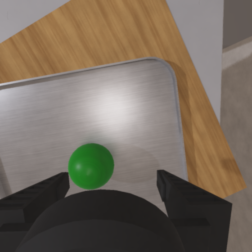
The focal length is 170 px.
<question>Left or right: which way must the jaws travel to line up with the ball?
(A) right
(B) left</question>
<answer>B</answer>
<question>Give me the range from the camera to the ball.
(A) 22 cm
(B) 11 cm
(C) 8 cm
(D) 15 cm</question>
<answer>A</answer>
